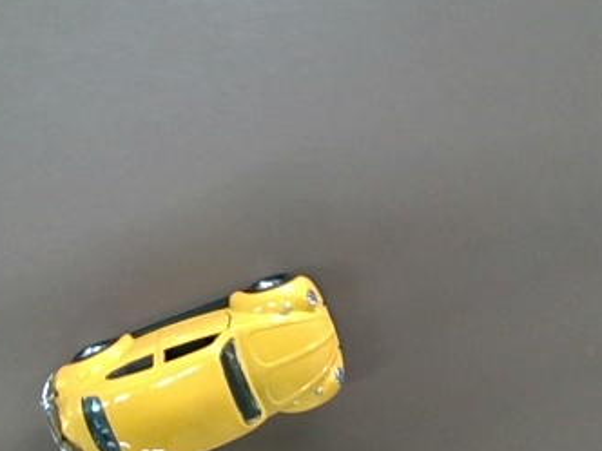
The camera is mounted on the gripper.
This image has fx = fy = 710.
**Question:** Need depth of point 363,259 from the camera. A rough figure will do.
**Answer:** ~266 mm

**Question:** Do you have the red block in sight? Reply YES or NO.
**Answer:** NO

**Question:** If I'm looking through this camera, how far away is point 474,214? A rough figure will do.
**Answer:** ~269 mm

